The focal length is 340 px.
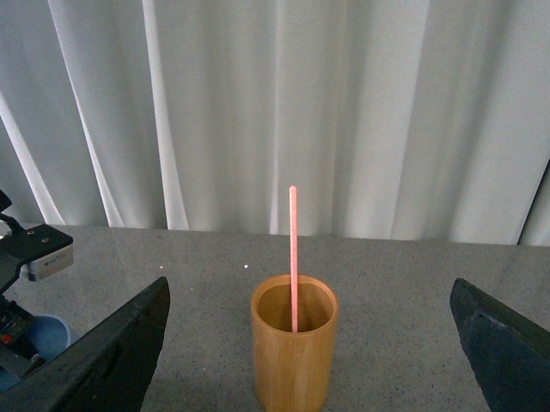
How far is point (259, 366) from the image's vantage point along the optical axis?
330mm

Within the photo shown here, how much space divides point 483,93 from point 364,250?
1.000 feet

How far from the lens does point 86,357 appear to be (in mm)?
67

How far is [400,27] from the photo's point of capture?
45.2 centimetres

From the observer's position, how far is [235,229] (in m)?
0.680

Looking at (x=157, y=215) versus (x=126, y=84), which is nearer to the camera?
(x=126, y=84)

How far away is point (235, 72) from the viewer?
0.520 m

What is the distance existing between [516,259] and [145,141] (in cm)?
67.9

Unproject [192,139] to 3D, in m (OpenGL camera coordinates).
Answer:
(-0.138, 0.117, -0.562)

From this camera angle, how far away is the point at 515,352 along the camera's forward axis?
76 mm

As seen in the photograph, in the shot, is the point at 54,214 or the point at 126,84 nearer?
the point at 126,84

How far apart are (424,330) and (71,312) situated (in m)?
0.490

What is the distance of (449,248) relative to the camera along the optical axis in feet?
2.004

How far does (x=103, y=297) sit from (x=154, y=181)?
0.234 meters

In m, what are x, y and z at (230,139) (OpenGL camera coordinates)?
(-0.076, 0.120, -0.580)

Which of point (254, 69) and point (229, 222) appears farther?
point (229, 222)

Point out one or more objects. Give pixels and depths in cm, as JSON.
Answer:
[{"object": "holder", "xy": [295, 356], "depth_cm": 29.6}]

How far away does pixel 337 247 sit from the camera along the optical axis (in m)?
0.613
